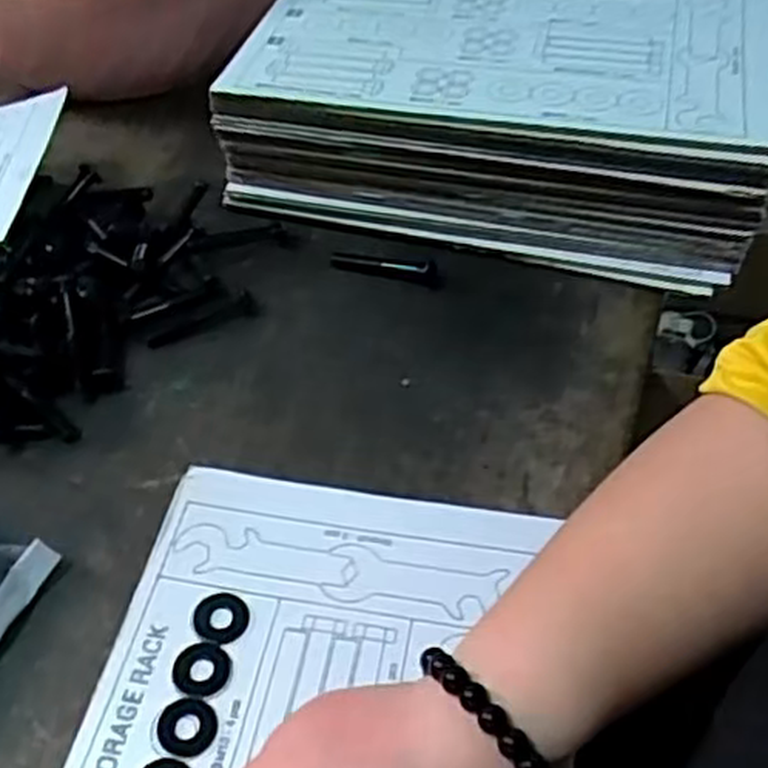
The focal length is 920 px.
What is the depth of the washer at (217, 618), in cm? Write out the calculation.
Edges: (192, 619), (249, 619)
True span: about 2.6 cm
Span in the image = 249 - 192 = 57 px
Distance = focal length * true span / span in the image = 920 * 2.6 / 57 = 42.0 cm
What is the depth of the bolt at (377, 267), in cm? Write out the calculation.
Edges: (331, 256), (439, 277)
True span: about 7.0 cm
Span in the image = sqrt((439 - 331)^2 + (277 - 256)^2) = 110 px
Distance = focal length * true span / span in the image = 920 * 7.0 / 110 = 58.5 cm
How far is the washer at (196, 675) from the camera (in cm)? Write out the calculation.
Edges: (172, 669), (231, 669)
True span: about 2.5 cm
Span in the image = 231 - 172 = 59 px
Distance = focal length * true span / span in the image = 920 * 2.5 / 59 = 39.0 cm
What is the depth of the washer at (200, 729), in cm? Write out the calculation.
Edges: (156, 728), (218, 728)
True span: about 2.5 cm
Span in the image = 218 - 156 = 62 px
Distance = focal length * true span / span in the image = 920 * 2.5 / 62 = 37.1 cm
